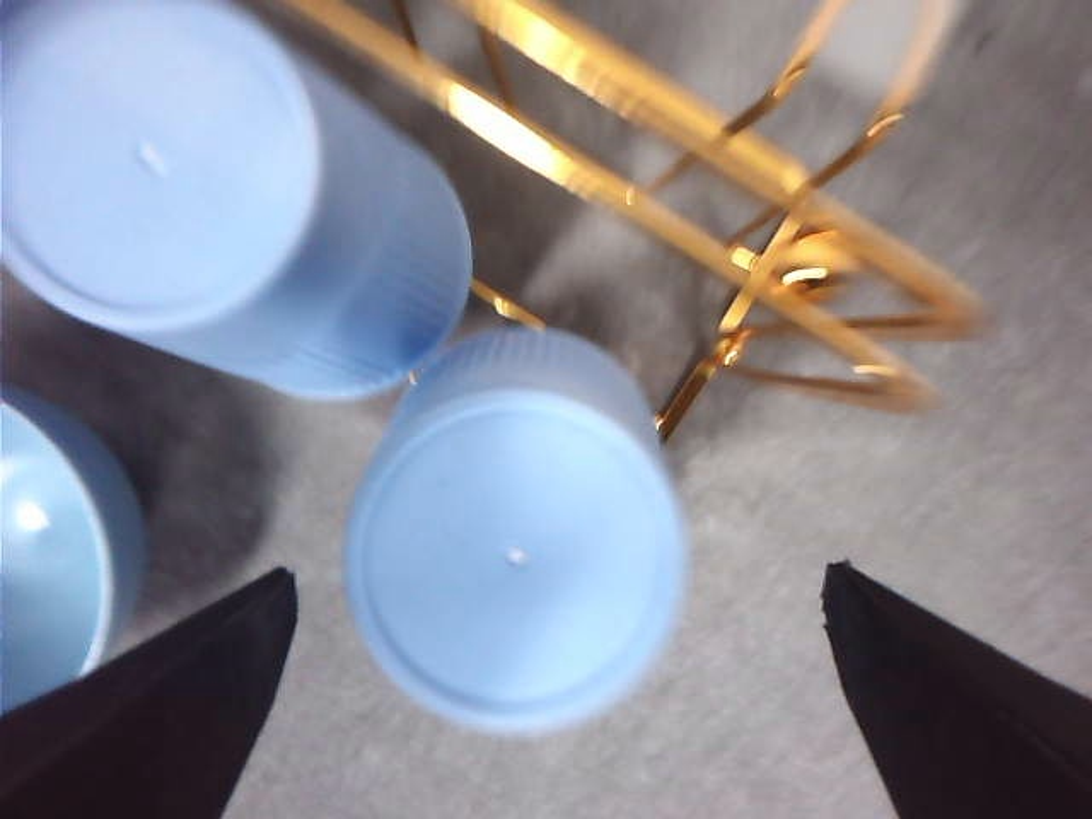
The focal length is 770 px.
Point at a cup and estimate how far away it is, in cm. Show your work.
Pixel: (517, 545)
Opposite edges: (372, 459), (676, 607)
Apparent size = sqrt((676 - 372)^2 + (607 - 459)^2) = 338 px
Real size ≈ 5.5 cm
Distance from the camera = focal length * real size / apparent size = 770 * 5.5 / 338 = 12.5 cm
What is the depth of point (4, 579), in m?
0.269
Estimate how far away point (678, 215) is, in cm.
25.9
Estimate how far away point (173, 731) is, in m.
0.091
